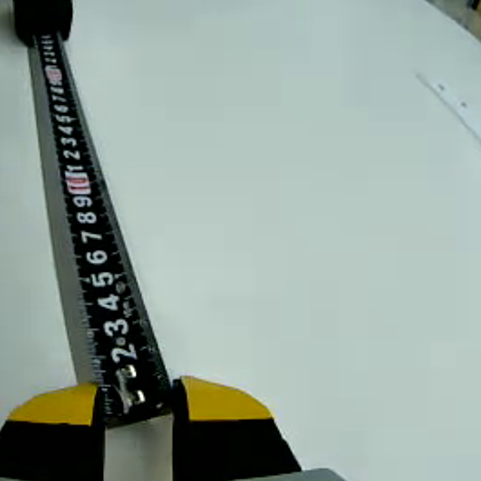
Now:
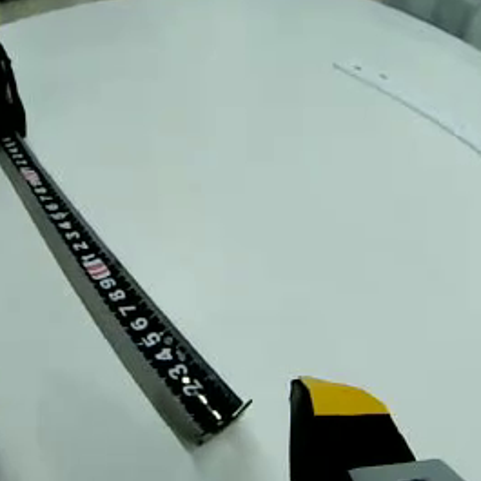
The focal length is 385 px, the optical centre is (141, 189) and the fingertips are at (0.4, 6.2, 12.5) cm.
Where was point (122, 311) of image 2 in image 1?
[84, 236]
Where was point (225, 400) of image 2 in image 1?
[154, 379]
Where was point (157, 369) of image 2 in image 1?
[91, 316]
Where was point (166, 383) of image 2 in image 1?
[93, 337]
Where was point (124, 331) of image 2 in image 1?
[75, 259]
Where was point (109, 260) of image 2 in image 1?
[96, 178]
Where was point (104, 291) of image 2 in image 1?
[74, 208]
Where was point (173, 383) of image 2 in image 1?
[102, 340]
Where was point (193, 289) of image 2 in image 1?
[172, 242]
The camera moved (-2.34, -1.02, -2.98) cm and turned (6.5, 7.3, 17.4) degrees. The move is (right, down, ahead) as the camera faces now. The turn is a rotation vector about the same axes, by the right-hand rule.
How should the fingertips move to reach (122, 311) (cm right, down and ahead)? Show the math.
Match in image 1: (84, 236)
Lens distortion: small
Without the rotation = (84, 236) rotated by (-6.5, -7.3, -17.4) degrees = (56, 306)
Disparity in x = 56 - 122 = -66 px
Pixels from centre = 56 - 141 = -85 px
Depth = (focal length * move right - pixels from centre * move ahead) / disparity = (385 * (-2.34) - (-85) * (-2.98)) / (-66) = (-900.9 - 253.3) / (-66) = -1154.2 / (-66) = 17.5 cm
Right of the camera ~ -0.9 cm
Down from the camera ~ 5.7 cm
From the fingertips = (right, down, depth) - fingertips = (-0.9, 5.7, 17.5) - (0.4, 6.2, 12.5) = (-1.3, -0.5, 5.0) cm
Is that point where the fingertips would close? no
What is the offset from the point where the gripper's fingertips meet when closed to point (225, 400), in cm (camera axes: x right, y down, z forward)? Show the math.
Match in image 1: (154, 379)
Lens distortion: too large to triangulate
Depth by eye ~ 13.9 cm
Right of the camera ~ 3.5 cm
Down from the camera ~ 8.7 cm
From the fingertips = (right, down, depth) - fingertips = (3.5, 8.7, 13.9) - (0.4, 6.2, 12.5) = (3.1, 2.5, 1.4) cm
Is that point where the fingertips would close? no
